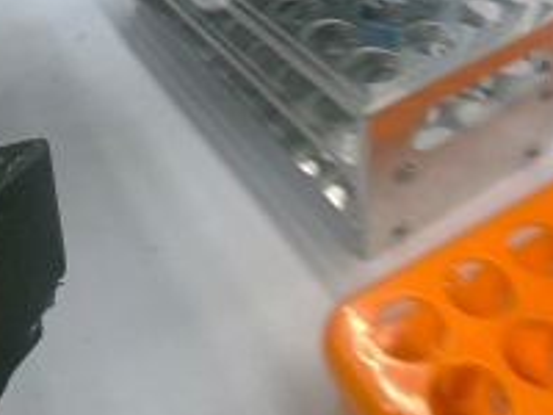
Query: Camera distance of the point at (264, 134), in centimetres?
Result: 28.4 cm
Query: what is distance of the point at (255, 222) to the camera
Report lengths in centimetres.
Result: 25.0 cm
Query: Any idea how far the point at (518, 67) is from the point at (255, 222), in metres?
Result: 0.118 m
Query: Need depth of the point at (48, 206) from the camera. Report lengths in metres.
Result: 0.088 m
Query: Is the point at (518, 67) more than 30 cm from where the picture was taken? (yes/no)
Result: no
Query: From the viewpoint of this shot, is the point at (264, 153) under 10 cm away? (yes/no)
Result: no
